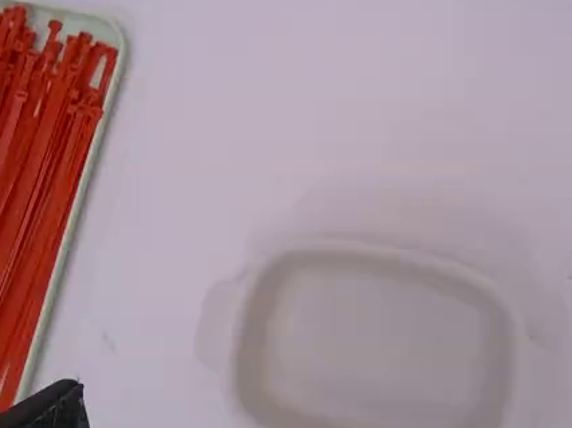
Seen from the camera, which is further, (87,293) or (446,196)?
(87,293)

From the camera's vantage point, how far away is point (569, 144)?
385 millimetres

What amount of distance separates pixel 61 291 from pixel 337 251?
218 millimetres

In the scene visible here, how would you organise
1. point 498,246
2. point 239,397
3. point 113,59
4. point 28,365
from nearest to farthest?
point 239,397
point 498,246
point 28,365
point 113,59

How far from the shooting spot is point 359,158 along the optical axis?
407mm

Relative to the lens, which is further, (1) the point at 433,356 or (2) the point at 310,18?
(2) the point at 310,18

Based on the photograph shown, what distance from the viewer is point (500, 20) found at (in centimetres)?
40.9

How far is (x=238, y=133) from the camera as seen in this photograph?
0.424 metres

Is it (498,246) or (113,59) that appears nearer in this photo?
(498,246)

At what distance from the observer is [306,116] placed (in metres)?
0.419

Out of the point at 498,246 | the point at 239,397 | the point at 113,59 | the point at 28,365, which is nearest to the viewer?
the point at 239,397

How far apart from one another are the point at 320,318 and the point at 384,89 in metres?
0.186

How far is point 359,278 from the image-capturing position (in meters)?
0.386

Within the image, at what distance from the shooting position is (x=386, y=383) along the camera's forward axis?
37.2 centimetres

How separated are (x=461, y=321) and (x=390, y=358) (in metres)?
0.058

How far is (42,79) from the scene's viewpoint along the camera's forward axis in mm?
447

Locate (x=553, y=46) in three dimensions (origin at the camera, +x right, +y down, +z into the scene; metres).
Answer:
(0.214, -0.134, 0.399)

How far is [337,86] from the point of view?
41.9 cm

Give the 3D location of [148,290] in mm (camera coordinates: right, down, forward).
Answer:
(-104, 58, 413)

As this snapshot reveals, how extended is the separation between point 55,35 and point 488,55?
0.357 m

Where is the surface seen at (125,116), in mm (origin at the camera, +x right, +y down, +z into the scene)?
(-129, -79, 439)

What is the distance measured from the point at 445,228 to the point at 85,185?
0.280 meters

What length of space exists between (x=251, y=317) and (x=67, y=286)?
0.155 meters
